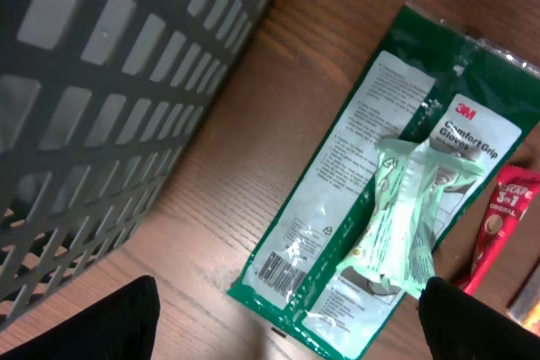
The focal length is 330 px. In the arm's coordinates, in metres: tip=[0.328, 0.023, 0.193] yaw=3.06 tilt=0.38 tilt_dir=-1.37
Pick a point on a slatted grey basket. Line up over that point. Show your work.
Slatted grey basket: pixel (94, 73)
Where the gripper would land: (309, 199)
Gap right in the picture ≈ -0.070 m
Gap up in the picture ≈ 0.070 m
Picture right, in the arm's axes = (cos(yaw), sin(yaw)) = (cos(3.06), sin(3.06)) = (-0.997, 0.082)
Picture up, in the arm's axes = (-sin(yaw), cos(yaw)) = (-0.082, -0.997)
Move = gap right × picture right + gap up × picture up = -0.070 × (-0.997, 0.082) + 0.070 × (-0.082, -0.997) = (0.064, -0.076) m
Goal = tip + move = (0.328, 0.023) + (0.064, -0.076) = (0.392, -0.053) m
Length of the move = √(0.064² + (-0.076)²) = 0.099 m
Lined up to begin with (within 0.02 m)? 0.099 ≥ 0.02, so no
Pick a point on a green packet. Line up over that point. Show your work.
Green packet: pixel (447, 90)
Where the gripper would land: (309, 199)
Gap right in the picture ≈ 0.110 m
Gap up in the picture ≈ 0.092 m
Picture right, in the arm's axes = (cos(yaw), sin(yaw)) = (cos(3.06), sin(3.06)) = (-0.997, 0.082)
Picture up, in the arm's axes = (-sin(yaw), cos(yaw)) = (-0.082, -0.997)
Move = gap right × picture right + gap up × picture up = 0.110 × (-0.997, 0.082) + 0.092 × (-0.082, -0.997) = (-0.117, -0.083) m
Goal = tip + move = (0.328, 0.023) + (-0.117, -0.083) = (0.211, -0.060) m
Length of the move = √((-0.117)² + (-0.083)²) = 0.143 m
Lined up to begin with (within 0.02 m)? 0.143 ≥ 0.02, so no
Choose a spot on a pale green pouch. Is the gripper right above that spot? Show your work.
Pale green pouch: pixel (389, 256)
Where the gripper would land: (309, 199)
Gap right in the picture ≈ 0.062 m
Gap up in the picture ≈ -0.036 m
Picture right, in the arm's axes = (cos(yaw), sin(yaw)) = (cos(3.06), sin(3.06)) = (-0.997, 0.082)
Picture up, in the arm's axes = (-sin(yaw), cos(yaw)) = (-0.082, -0.997)
Move = gap right × picture right + gap up × picture up = 0.062 × (-0.997, 0.082) + (-0.036) × (-0.082, -0.997) = (-0.059, 0.041) m
Goal = tip + move = (0.328, 0.023) + (-0.059, 0.041) = (0.269, 0.064) m
Length of the move = √((-0.059)² + 0.041²) = 0.072 m
Lined up (within 0.02 m)? 0.072 ≥ 0.02, so no
